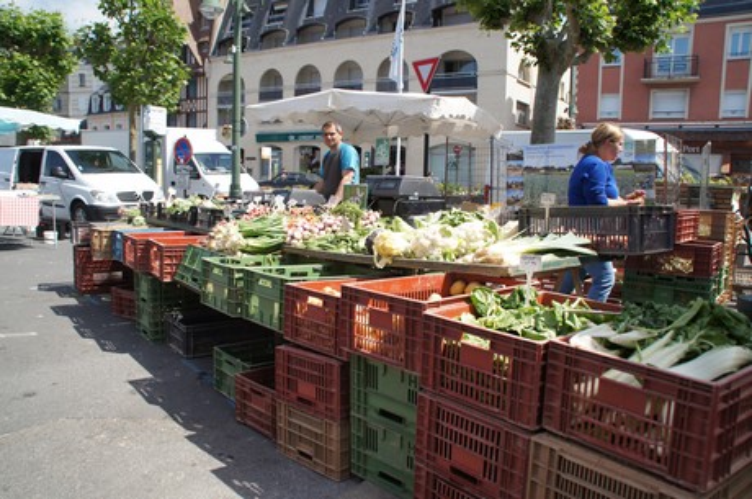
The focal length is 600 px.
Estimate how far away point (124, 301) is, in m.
6.875
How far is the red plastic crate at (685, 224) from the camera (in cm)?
568.0
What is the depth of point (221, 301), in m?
4.352
